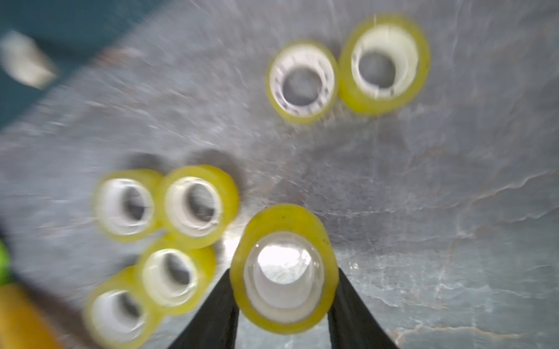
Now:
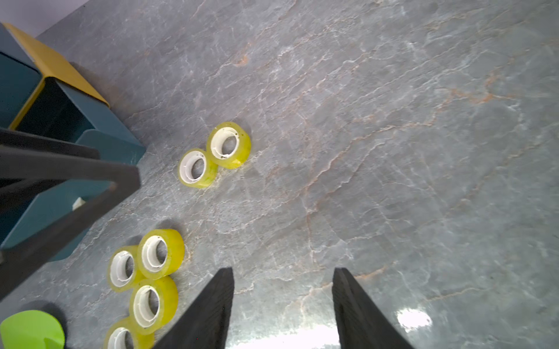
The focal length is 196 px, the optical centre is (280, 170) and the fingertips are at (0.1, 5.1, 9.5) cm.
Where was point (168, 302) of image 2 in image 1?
[206, 281]
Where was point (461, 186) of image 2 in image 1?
out of view
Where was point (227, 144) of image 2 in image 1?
[363, 63]
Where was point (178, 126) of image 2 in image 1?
out of view
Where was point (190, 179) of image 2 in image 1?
[285, 102]
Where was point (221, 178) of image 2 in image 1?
[335, 122]
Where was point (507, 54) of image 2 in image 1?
out of view
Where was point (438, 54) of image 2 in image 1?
out of view
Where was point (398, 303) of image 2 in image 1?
out of view
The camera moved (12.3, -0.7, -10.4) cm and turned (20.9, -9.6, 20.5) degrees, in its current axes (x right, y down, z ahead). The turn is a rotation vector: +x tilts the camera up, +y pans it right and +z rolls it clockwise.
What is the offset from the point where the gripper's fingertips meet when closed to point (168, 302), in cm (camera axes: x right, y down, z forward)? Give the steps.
Same point in image 1: (206, 281)
Lens distortion: small
Without the rotation = (206, 281) rotated by (-20.9, 9.6, -20.5) degrees = (293, 421)
Disparity in x = 293 - 168 = 125 px
Pixels from centre = 293 - 280 = 13 px
Depth = (focal length * move right - pixels from centre * move ahead) / disparity = (196 * 12.3 - 13 * (-10.4)) / 125 = (2410.8 - (-135.2)) / 125 = 2546 / 125 = 20.4 cm
Right of the camera ≈ -11.7 cm
Down from the camera ≈ 13.0 cm
From the fingertips = (right, down, depth) - fingertips = (-11.7, 13.0, 20.4) - (0.1, 5.1, 9.5) = (-11.8, 7.9, 10.9) cm
If I closed now, would that point be between the fingertips? no
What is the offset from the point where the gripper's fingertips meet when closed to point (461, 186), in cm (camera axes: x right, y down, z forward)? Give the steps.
Same point in image 1: out of view, so can't triangulate
Depth ≈ 16.8 cm
Right of the camera = (x - centre x) * depth / focal length = (461 - 280) * 16.8 / 196 = 15.5 cm
Down from the camera = (y - centre y) * depth / focal length = (186 - 170) * 16.8 / 196 = 1.4 cm
From the fingertips = (right, down, depth) - fingertips = (15.5, 1.4, 16.8) - (0.1, 5.1, 9.5) = (15.4, -3.7, 7.3) cm
If I closed now, would that point be between the fingertips? no
